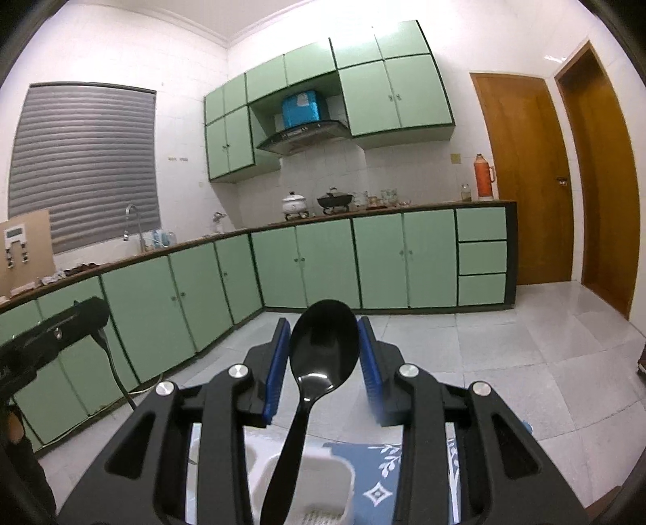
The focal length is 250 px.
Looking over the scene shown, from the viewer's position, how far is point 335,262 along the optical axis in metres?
1.875

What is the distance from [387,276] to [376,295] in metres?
0.171

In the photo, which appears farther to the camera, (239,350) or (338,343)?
(239,350)

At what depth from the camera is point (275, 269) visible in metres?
2.107

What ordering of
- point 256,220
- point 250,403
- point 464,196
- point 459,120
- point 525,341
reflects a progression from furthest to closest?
point 256,220 > point 459,120 > point 464,196 > point 525,341 > point 250,403

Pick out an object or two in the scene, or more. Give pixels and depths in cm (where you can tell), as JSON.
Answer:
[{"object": "blue patterned cloth", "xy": [380, 481]}, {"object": "white slotted utensil holder", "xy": [319, 489]}, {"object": "black plastic spoon", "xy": [323, 351], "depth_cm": 11.0}]

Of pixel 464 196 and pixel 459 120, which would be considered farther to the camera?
pixel 459 120

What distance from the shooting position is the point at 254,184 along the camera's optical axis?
2.599m

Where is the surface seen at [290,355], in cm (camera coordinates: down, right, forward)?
(4.3, -1.6, 10.9)

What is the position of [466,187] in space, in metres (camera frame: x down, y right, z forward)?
(-0.526, 0.975, 1.437)

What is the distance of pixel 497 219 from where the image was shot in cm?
133.0

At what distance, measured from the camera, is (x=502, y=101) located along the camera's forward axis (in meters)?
1.427

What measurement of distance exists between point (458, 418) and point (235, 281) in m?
2.018

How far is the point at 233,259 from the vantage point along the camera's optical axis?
6.349 ft

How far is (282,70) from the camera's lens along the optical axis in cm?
169.7

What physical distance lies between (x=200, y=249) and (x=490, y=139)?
2.538 m

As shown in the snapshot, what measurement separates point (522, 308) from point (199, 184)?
121.18 inches

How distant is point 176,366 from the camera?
4.478ft
